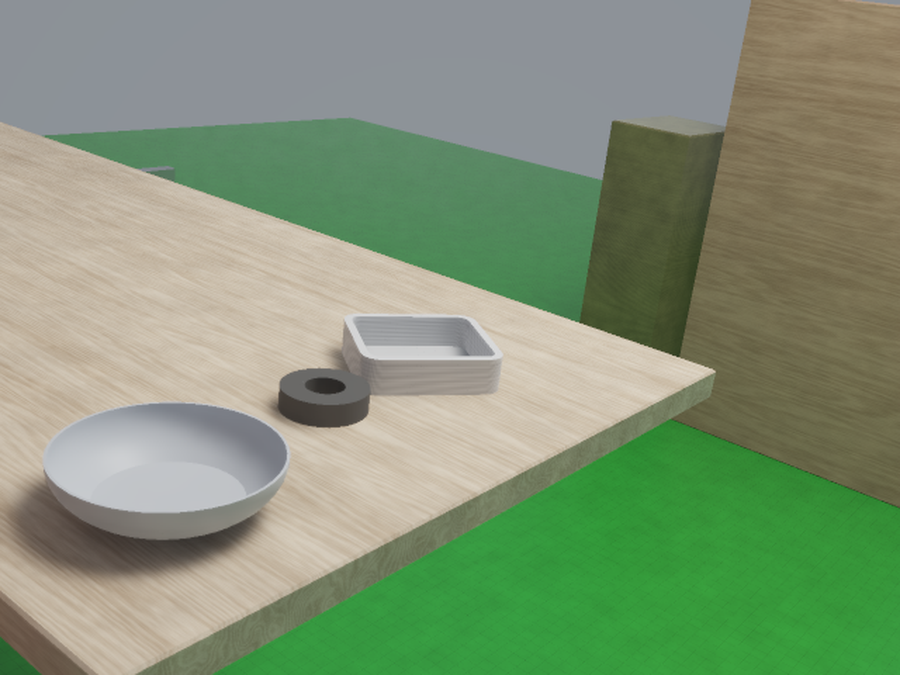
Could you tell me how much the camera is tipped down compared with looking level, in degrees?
20°
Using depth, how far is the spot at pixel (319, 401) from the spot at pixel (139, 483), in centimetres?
16 centimetres
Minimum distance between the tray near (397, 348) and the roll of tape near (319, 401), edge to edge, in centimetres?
1 centimetre
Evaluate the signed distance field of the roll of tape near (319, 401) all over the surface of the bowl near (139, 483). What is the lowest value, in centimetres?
8 centimetres
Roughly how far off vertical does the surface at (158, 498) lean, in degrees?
90°
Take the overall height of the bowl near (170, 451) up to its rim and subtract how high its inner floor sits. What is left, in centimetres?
3 centimetres
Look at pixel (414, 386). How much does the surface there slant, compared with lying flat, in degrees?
90°
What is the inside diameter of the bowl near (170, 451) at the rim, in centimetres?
14 centimetres
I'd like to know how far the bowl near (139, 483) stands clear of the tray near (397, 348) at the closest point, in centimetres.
15 centimetres
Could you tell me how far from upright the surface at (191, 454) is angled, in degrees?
57°
